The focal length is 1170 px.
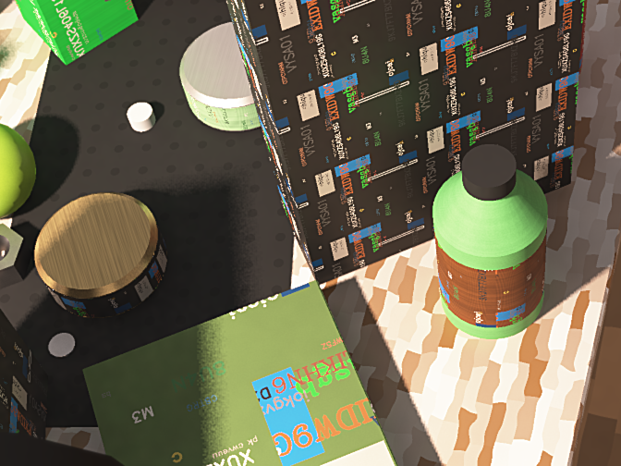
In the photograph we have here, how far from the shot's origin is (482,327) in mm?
734

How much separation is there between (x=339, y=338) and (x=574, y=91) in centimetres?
20.9

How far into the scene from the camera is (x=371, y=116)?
26.30 inches

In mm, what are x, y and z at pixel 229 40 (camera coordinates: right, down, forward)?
(-60, -143, 872)

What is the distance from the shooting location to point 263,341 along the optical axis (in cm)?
73.0

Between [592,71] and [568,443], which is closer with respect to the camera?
[568,443]

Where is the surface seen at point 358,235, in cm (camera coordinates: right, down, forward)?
(3.1, 0.1, 75.4)

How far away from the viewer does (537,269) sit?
698mm

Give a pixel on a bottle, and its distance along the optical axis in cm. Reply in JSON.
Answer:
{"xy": [491, 245], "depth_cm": 66.2}

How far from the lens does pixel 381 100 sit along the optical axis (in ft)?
2.165

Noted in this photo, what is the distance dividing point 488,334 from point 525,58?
176mm

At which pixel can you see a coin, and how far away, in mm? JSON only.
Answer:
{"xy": [62, 345], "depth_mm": 783}

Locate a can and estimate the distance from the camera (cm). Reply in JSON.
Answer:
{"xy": [101, 254], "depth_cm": 77.9}

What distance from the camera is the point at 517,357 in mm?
735

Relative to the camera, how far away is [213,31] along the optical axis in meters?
0.879

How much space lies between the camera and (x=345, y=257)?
2.522 feet

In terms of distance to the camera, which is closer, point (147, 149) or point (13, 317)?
point (13, 317)

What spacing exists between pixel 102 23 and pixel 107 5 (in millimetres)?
17

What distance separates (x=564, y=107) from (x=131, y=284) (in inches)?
11.79

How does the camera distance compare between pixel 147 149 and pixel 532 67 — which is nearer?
pixel 532 67
